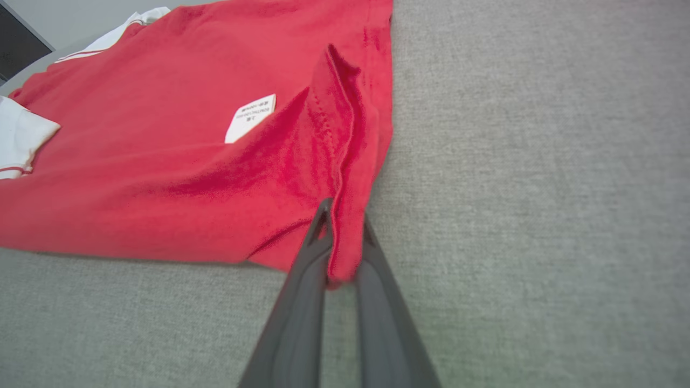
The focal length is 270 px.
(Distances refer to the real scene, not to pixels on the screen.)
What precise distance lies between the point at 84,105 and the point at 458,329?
1.046ft

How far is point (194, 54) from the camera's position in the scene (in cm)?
20.8

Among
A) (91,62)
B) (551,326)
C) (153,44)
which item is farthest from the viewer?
(91,62)

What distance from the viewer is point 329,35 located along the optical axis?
0.18m

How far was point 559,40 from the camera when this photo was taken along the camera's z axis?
142mm

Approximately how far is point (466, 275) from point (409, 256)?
21mm

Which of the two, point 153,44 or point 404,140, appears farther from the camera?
point 153,44

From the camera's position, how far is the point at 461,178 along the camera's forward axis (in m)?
0.11

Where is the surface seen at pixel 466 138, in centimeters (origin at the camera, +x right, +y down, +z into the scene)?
(5.7, -2.4, 12.2)

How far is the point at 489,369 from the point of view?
0.08 m

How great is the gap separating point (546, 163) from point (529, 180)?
0.01 metres

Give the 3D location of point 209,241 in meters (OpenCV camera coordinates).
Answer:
(-0.060, 0.023, 0.117)

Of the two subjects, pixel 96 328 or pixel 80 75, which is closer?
pixel 96 328

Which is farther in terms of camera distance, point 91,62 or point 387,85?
point 91,62

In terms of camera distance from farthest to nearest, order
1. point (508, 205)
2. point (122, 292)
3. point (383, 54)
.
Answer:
point (383, 54) > point (122, 292) > point (508, 205)

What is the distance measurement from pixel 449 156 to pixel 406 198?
0.092 ft

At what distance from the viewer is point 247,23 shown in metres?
0.21

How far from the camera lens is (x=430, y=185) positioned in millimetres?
115

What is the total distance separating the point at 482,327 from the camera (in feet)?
0.29

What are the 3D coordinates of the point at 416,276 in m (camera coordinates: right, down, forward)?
(0.028, 0.033, 0.100)

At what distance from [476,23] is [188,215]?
0.647ft

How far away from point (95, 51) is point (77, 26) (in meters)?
0.79

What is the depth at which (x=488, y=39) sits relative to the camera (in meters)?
0.15
